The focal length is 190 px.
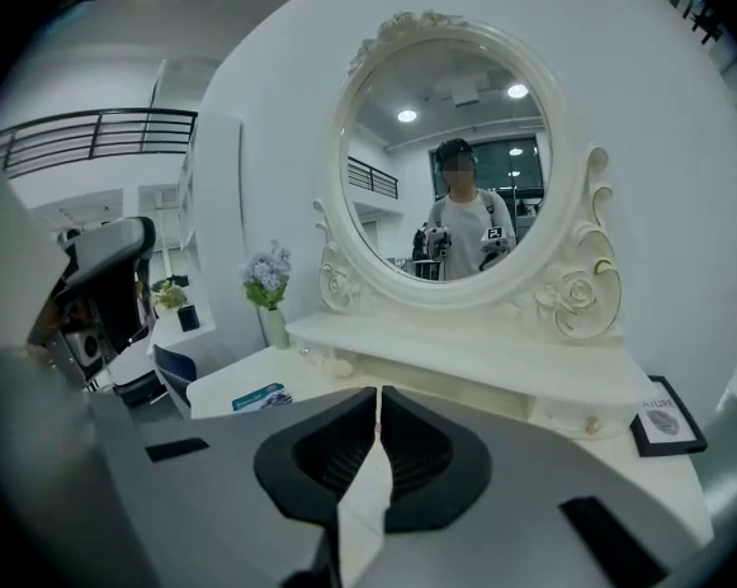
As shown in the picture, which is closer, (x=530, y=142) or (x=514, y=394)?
(x=514, y=394)

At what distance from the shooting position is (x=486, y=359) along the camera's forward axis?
0.25 meters

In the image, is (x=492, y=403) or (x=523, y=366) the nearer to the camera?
(x=523, y=366)

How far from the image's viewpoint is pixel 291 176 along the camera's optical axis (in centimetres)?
56.5

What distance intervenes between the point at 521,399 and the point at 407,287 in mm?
303

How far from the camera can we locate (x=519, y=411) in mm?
230

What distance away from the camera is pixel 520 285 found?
25.6cm

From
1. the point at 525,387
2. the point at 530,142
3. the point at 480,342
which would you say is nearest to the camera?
the point at 525,387

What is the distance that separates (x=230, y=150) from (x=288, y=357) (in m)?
1.13

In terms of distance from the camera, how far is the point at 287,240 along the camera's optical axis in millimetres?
651

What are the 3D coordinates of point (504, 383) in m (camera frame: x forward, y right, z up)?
(0.201, 0.175, -0.118)

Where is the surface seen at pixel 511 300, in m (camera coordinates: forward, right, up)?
(0.273, 0.241, -0.012)

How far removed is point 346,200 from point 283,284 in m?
0.29

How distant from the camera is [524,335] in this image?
268 mm

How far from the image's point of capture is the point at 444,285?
0.34 meters

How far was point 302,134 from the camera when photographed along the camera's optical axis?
0.49 m

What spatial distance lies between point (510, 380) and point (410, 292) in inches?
9.34

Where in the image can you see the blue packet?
[259, 397]
